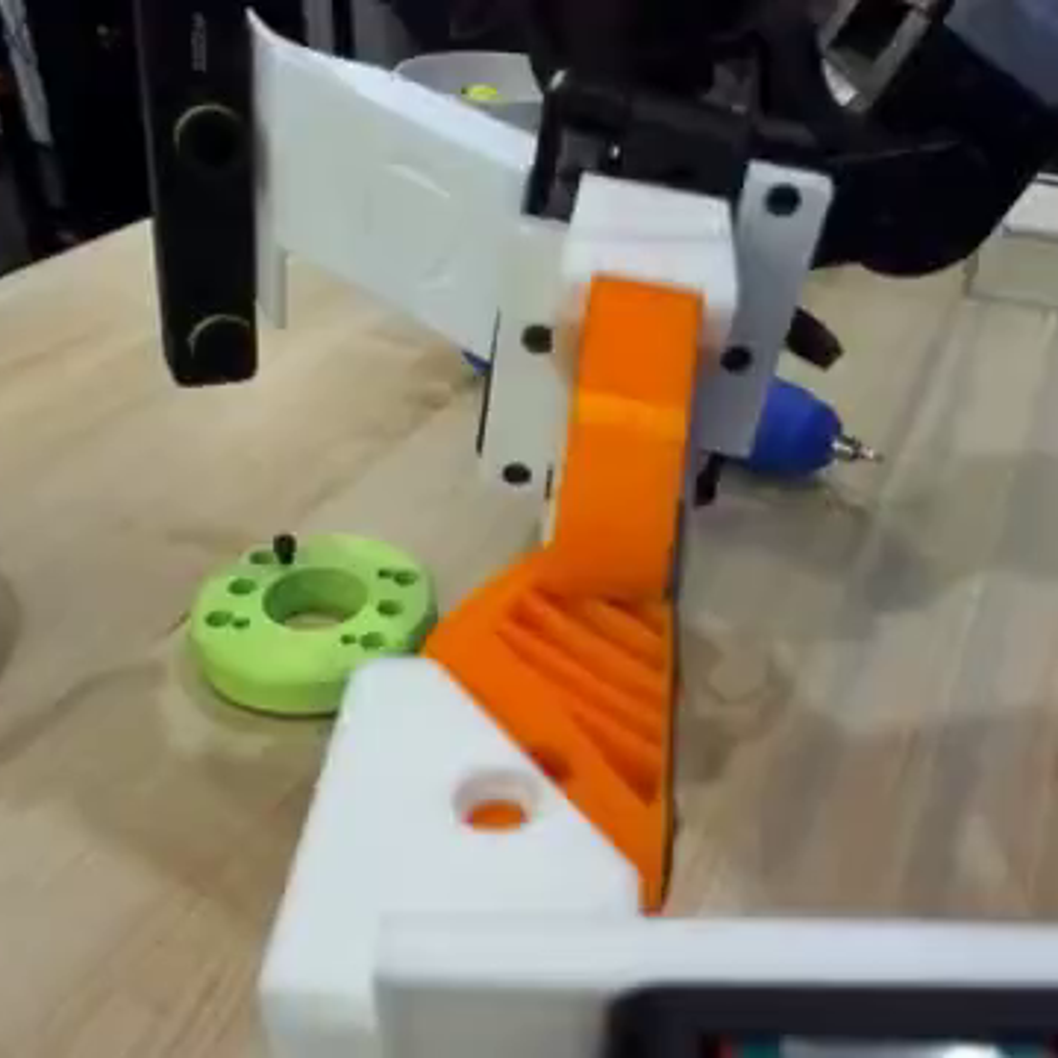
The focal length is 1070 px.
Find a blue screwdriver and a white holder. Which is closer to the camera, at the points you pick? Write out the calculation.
Blue screwdriver: pixel (786, 433), depth ≈ 49.8 cm
White holder: pixel (433, 880), depth ≈ 12.1 cm
Depths: 12.1 < 49.8
Answer: white holder
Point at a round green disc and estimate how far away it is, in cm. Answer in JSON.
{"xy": [310, 612], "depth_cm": 42.0}
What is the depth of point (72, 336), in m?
0.60
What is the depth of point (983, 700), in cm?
41.0
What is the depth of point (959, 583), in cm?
47.0
